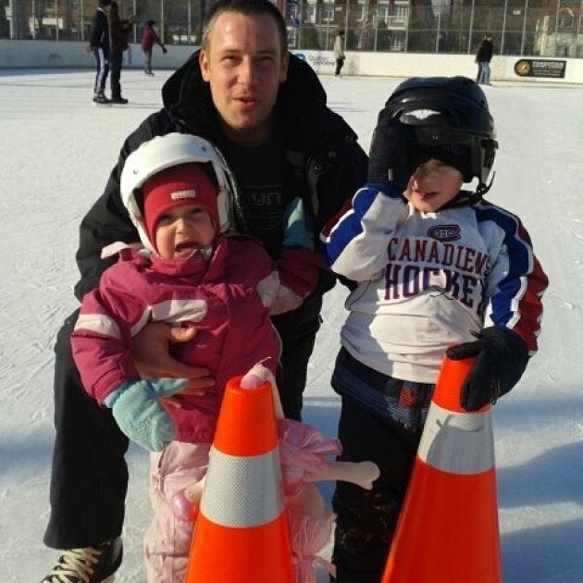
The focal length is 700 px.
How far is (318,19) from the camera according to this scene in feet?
104

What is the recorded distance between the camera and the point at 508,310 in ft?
5.08

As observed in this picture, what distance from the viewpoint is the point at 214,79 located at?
1824 mm

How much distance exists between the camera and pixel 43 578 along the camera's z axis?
169cm

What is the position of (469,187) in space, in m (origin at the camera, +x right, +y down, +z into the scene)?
(1.35, -0.79, 5.32)

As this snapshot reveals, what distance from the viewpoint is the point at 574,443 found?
2303mm

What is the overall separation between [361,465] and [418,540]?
0.26m

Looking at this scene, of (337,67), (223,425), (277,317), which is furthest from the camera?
(337,67)

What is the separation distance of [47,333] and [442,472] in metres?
2.04

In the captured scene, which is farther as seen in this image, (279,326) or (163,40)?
(163,40)

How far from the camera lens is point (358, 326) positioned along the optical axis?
174 cm

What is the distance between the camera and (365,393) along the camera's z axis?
1723 millimetres

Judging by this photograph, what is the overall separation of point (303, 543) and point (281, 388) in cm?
70

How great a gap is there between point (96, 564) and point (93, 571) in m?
0.02

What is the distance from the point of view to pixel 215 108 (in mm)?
1942

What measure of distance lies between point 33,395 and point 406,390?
144 centimetres

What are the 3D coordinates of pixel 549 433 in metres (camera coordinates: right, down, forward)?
(0.86, 0.48, 2.36)

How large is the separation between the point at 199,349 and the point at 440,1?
32.5m

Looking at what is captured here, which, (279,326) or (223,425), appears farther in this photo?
(279,326)

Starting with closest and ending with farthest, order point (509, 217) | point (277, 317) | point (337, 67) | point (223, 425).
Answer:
point (223, 425), point (509, 217), point (277, 317), point (337, 67)

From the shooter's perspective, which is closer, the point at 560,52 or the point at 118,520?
the point at 118,520

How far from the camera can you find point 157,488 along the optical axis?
63.8 inches

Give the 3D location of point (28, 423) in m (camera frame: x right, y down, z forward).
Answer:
(-0.86, 0.43, 2.30)
